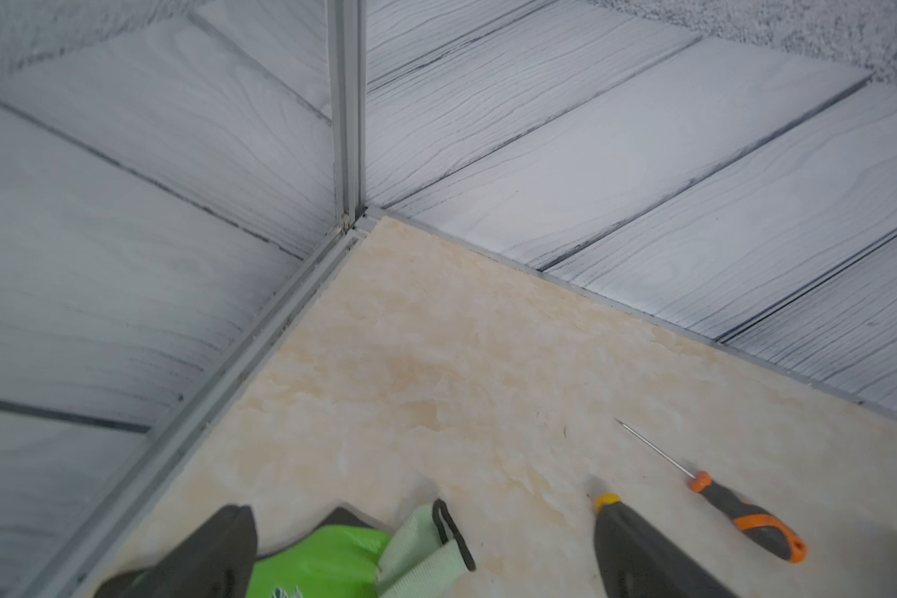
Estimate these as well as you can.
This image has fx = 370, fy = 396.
Q1. For alignment with the green glove at [318, 556], is a left correction of the hand required?
A1. yes

Q2. What advance is still needed to bring the fingertips level with the green glove at [318, 556] in mm? Digits only.
A2. 89

Q3. in gripper-cam coordinates, is the green glove at [318, 556] an up move or a down move?
A3. down

